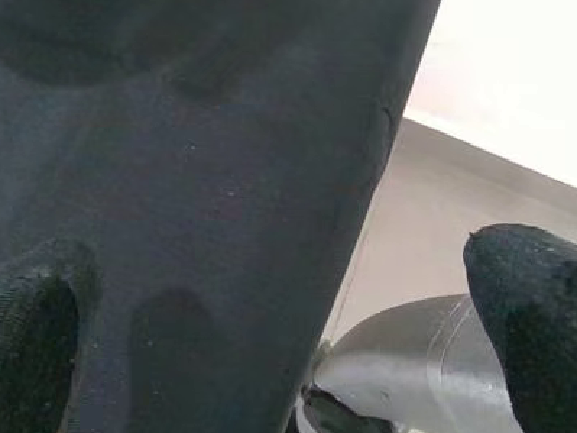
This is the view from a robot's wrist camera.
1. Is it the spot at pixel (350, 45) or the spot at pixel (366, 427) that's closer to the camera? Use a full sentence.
Between the spot at pixel (350, 45) and the spot at pixel (366, 427), the one closer to the camera is the spot at pixel (350, 45).
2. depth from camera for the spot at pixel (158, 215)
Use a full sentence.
In camera coordinates, the spot at pixel (158, 215) has a depth of 17.8cm.
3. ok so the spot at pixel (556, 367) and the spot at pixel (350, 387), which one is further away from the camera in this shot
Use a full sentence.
In this photo, of the spot at pixel (556, 367) and the spot at pixel (350, 387), the more distant one is the spot at pixel (350, 387).
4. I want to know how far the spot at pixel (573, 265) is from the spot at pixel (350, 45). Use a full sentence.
The direct distance between the spot at pixel (573, 265) and the spot at pixel (350, 45) works out to 15.8cm.
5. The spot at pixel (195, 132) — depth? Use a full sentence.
From the lens, the spot at pixel (195, 132) is about 19.3cm away.
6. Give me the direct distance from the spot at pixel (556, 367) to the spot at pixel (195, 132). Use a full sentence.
The actual distance between the spot at pixel (556, 367) and the spot at pixel (195, 132) is close to 13.9cm.
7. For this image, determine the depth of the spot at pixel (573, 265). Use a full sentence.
Measured from the camera, the spot at pixel (573, 265) is 8.2cm away.
